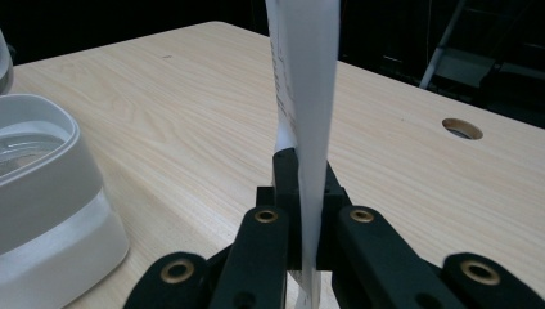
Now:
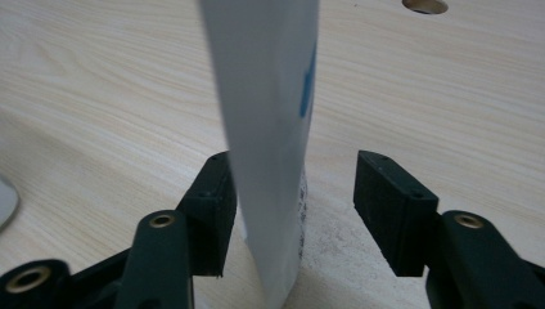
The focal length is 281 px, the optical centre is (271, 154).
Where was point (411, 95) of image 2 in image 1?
[450, 214]
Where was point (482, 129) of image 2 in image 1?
[514, 258]
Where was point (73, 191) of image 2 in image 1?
[169, 247]
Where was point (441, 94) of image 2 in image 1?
[476, 217]
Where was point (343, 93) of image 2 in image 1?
[390, 200]
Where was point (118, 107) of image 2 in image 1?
[206, 179]
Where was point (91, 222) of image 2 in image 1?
hidden
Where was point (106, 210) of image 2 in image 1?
hidden
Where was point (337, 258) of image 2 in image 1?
out of view
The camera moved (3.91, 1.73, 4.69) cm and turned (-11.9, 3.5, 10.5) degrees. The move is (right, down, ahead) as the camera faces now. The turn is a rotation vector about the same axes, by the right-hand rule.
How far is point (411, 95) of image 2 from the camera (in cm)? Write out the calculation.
Match in image 1: (450, 214)
Lens distortion: small
Corrected for the turn = (450, 214) rotated by (11.9, -3.5, -10.5) degrees = (427, 124)
Shift in y = 124 − 95 = 29 px
Pixels from centre = 124 − 154 = -30 px
Depth = (focal length × move down − pixels from centre × move ahead) / shift = (281 × 1.73 − (-30) × 4.69) / 29 = (486.13 − (-140.7)) / 29 = 626.83 / 29 = 21.6 cm
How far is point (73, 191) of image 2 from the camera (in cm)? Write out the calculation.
Match in image 1: (169, 247)
Lens distortion: small
Corrected for the turn = (169, 247) rotated by (11.9, -3.5, -10.5) degrees = (168, 205)
Shift in x = 168 − 73 = 95 px
Pixels from centre = 168 − 271 = -103 px
Depth = (focal length × move right − pixels from centre × move ahead) / shift = (281 × 3.91 − (-103) × 4.69) / 95 = (1098.71 − (-483.07)) / 95 = 1581.78 / 95 = 16.7 cm
